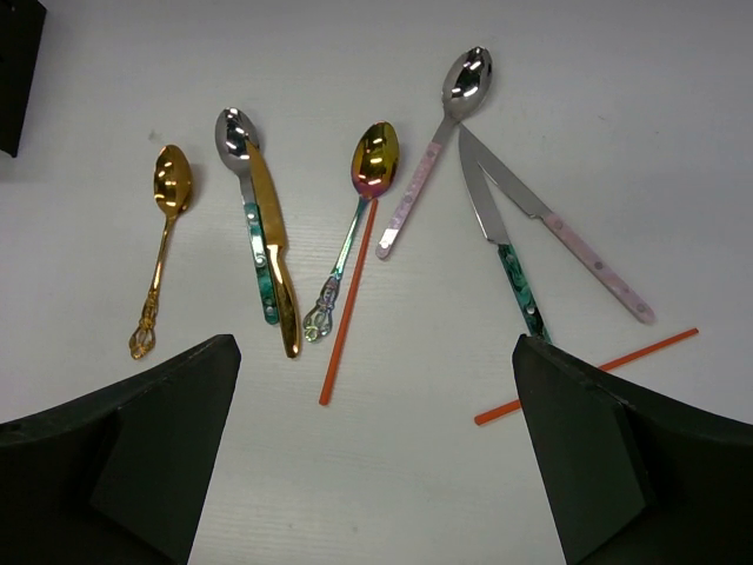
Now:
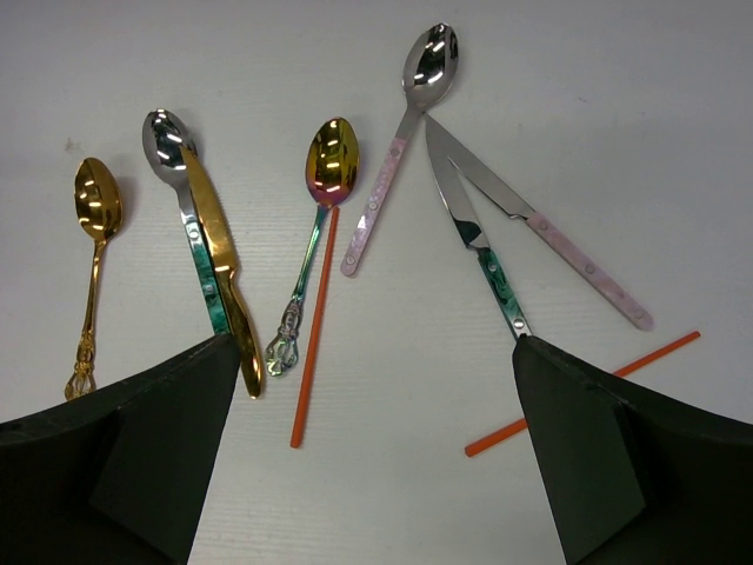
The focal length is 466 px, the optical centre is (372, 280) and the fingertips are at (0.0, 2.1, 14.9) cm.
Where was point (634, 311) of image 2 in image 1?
[638, 305]
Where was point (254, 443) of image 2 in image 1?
[289, 399]
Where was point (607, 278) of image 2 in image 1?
[613, 274]
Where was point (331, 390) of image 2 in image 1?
[358, 357]
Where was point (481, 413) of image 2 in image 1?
[492, 388]
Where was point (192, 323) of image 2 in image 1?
[243, 291]
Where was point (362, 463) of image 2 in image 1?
[382, 424]
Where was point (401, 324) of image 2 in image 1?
[425, 303]
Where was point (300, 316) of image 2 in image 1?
[337, 290]
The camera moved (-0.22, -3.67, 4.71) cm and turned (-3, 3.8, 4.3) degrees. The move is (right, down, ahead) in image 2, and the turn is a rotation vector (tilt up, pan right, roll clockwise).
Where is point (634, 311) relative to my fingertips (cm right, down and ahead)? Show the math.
In image 1: (638, 305)
Lens distortion: small
Corrected for the turn = (638, 305) rotated by (3, -3.8, -4.3) degrees = (599, 262)
Parallax in y = 262 - 311 = -49 px
Pixels from centre = 262 - 280 = -18 px
Depth = (focal length * move down - pixels from centre * move ahead) / parallax = (466 * (-3.67) - (-18) * 4.71) / (-49) = (-1710.22 - (-84.78)) / (-49) = -1625.44 / (-49) = 33.2 cm
Right of the camera: about 18.9 cm
Down from the camera: about 2.2 cm
Offset = (right, down, depth) - fingertips = (18.9, 2.2, 33.2) - (0.0, 2.1, 14.9) = (18.9, 0.1, 18.3) cm
Between the fingers? no
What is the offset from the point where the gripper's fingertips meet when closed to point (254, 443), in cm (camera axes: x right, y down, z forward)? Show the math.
In image 1: (289, 399)
Lens distortion: small
Corrected for the turn = (289, 399) rotated by (3, -3.8, -4.3) degrees = (266, 382)
Parallax in y = 382 - 443 = -61 px
Pixels from centre = 382 - 280 = 102 px
Depth = (focal length * move down - pixels from centre * move ahead) / parallax = (466 * (-3.67) - 102 * 4.71) / (-61) = (-1710.22 - 480.42) / (-61) = -2190.64 / (-61) = 35.9 cm
Right of the camera = (x - centre x) * depth / focal length = (254 - 372) * 35.9 / 466 = -9.1 cm
Down from the camera = (y - centre y) * depth / focal length = (443 - 280) * 35.9 / 466 = 12.6 cm
Offset = (right, down, depth) - fingertips = (-9.1, 12.6, 35.9) - (0.0, 2.1, 14.9) = (-9.1, 10.5, 21.0) cm
Between the fingers? no
